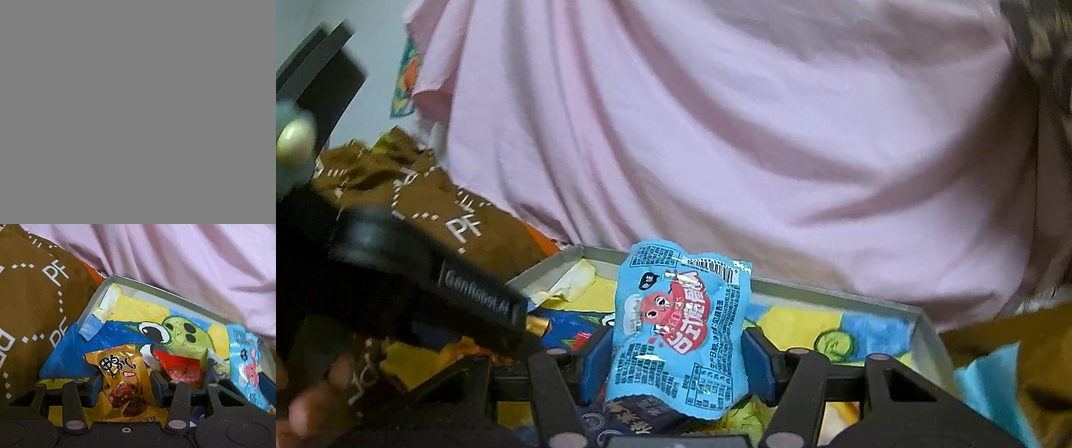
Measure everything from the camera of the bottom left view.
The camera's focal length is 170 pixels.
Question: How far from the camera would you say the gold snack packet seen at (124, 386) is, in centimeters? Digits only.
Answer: 13.7

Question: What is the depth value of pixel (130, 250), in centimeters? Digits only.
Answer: 25.6

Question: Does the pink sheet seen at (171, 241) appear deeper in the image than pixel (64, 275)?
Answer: Yes

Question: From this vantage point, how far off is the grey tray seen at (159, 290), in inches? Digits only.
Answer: 11.4

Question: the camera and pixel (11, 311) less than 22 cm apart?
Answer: Yes

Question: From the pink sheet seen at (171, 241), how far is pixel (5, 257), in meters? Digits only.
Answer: 0.232

